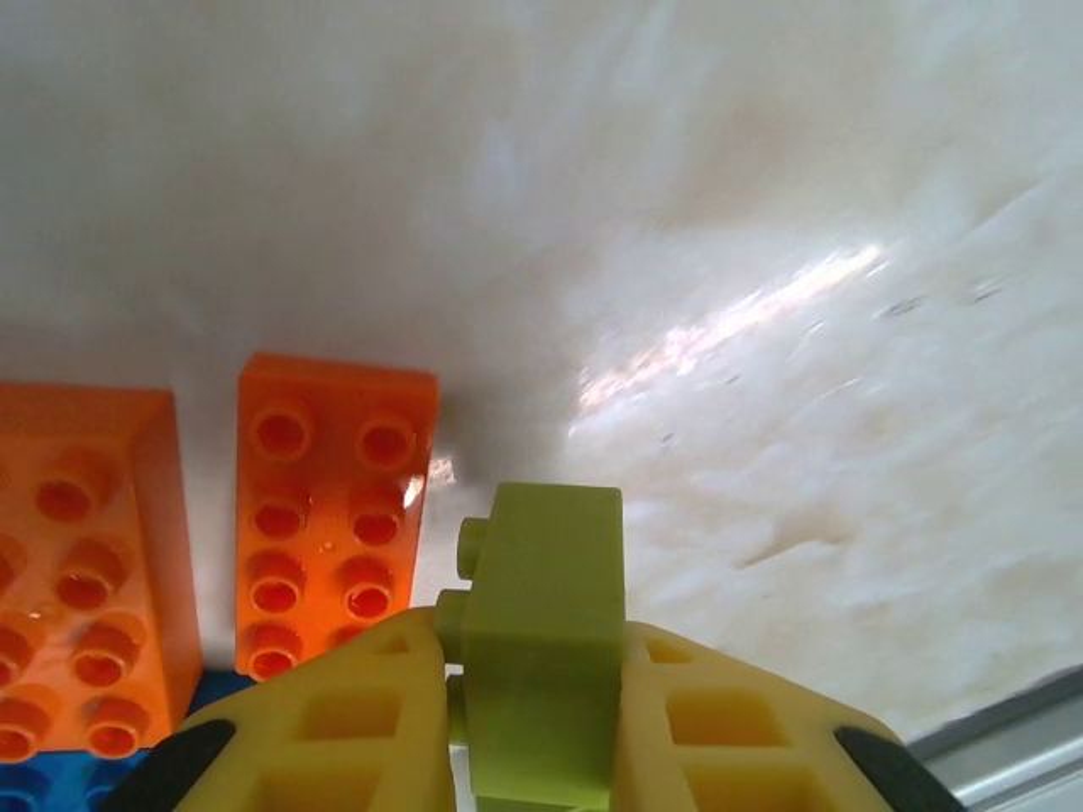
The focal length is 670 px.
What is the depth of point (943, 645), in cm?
16.6
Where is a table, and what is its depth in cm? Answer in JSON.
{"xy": [762, 254], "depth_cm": 11.7}
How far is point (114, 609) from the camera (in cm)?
10.7
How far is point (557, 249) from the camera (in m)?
0.112
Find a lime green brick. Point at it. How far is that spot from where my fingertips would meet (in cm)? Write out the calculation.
Where the fingertips would meet: at (535, 654), depth ≈ 9.4 cm
Lime green brick: at (542, 584), depth ≈ 8.3 cm
Ahead = object depth − fingertip depth = 8.3 − 9.4 = -1.1 cm
Right of the fingertips ≈ 0.1 cm
Down from the fingertips ≈ -1.3 cm
Straight-line distance = √(ahead² + right² + down²) = √((-1.1)² + 0.1² + (-1.3)²) = 1.7 cm
